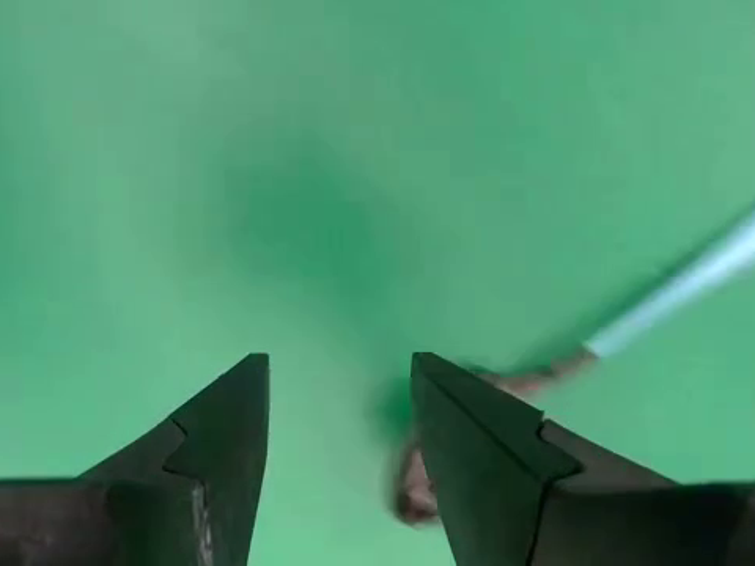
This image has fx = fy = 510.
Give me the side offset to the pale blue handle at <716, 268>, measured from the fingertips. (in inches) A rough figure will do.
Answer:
right: 5 in
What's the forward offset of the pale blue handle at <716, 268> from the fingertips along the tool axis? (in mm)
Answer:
78 mm
